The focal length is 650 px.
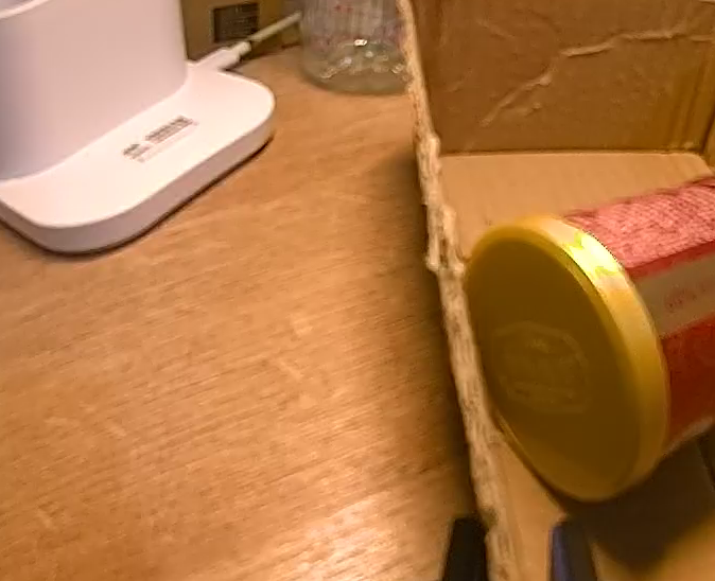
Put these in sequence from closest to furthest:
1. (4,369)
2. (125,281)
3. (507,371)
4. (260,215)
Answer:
(507,371) < (4,369) < (125,281) < (260,215)

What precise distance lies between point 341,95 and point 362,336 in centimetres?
13.2

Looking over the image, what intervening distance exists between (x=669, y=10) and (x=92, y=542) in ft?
0.735

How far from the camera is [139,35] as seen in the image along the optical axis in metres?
0.211

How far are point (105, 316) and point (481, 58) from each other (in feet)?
0.450

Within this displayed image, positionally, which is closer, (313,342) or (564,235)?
(564,235)

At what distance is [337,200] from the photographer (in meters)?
0.209

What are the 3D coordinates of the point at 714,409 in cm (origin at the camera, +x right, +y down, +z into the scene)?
(6.4, 2.1, 10.4)

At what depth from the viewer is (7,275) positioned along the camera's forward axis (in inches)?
7.34

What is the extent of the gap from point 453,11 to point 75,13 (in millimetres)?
121

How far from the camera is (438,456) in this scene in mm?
141

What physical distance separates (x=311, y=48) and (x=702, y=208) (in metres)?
0.191

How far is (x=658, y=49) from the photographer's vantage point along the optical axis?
0.194 m

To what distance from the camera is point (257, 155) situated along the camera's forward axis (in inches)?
9.01

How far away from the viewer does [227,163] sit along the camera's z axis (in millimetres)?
218

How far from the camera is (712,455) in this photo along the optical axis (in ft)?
0.437

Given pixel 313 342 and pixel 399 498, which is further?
pixel 313 342

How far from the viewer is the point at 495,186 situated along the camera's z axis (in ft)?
0.682

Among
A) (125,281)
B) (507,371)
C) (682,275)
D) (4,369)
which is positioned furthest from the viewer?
(125,281)

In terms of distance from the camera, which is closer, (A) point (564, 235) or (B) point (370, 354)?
(A) point (564, 235)

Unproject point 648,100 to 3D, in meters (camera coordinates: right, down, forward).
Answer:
(0.099, -0.070, 0.207)

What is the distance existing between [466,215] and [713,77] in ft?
0.348

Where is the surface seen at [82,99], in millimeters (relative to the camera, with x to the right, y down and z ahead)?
(-96, -66, 203)
